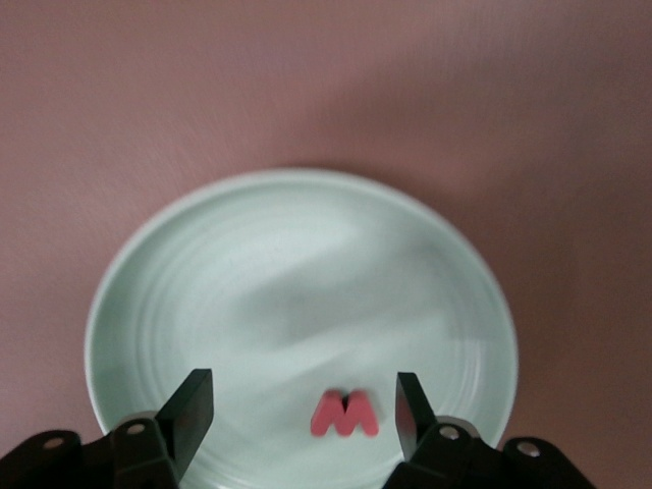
From where this photo was taken, how far away is the surface at [365, 34] in centimeters? Just the number. -> 16.8
What is the depth value of the green plate at [204, 275] in centimeters? Just the number. -> 19.3
Estimate the distance that separates the surface at [80, 174] and the green plate at [204, 275]. I need it in centimeters. Just the number. -> 7.5
How far apart are the surface at [245, 42] and the surface at [86, 55] in real space, point to point in centimeters? Just the number. -> 7.1
Given 8 centimeters, is the surface at [447, 44] nearer the camera than that? -> No
Give the depth of the surface at [245, 42] relative to the camera. I need it in centimeters. Just the number. -> 17.0
Between the surface at [65, 184] and the surface at [232, 329], how far is it in centimeters? Just the number. -> 10.6
Need depth of the surface at [86, 55] from the camera. I need it in centimeters. Just the number. -> 17.2
